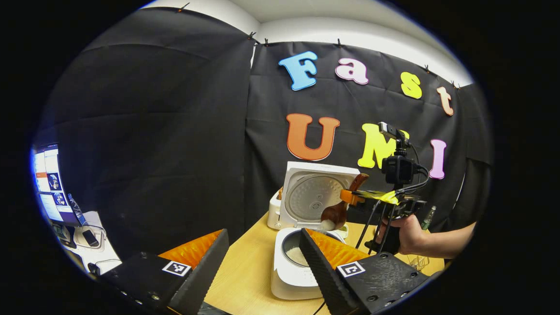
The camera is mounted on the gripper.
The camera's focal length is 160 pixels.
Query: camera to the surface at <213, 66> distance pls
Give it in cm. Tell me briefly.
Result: The depth of the surface at <213, 66> is 62.2 centimetres.
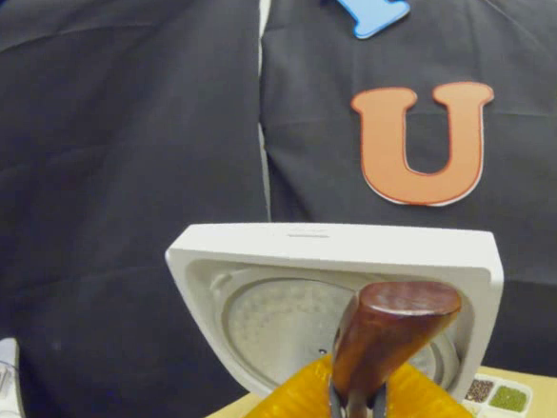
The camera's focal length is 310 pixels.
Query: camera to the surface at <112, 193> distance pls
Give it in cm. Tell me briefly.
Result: The depth of the surface at <112, 193> is 71.7 centimetres.
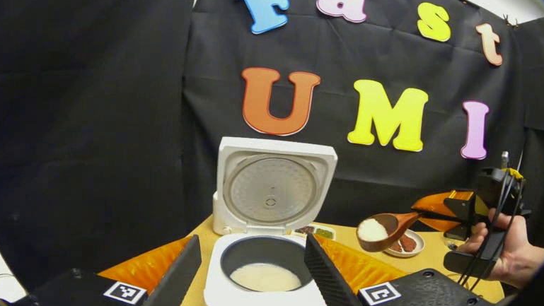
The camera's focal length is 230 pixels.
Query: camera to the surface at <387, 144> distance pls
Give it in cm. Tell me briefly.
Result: The depth of the surface at <387, 144> is 81.6 centimetres.
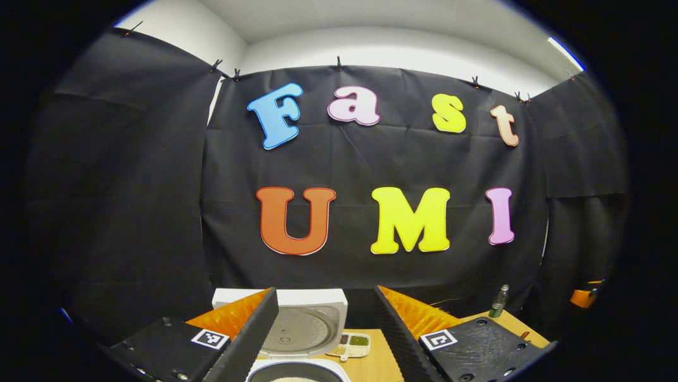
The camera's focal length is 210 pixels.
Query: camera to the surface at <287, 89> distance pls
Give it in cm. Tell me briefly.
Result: The depth of the surface at <287, 89> is 80.6 centimetres.
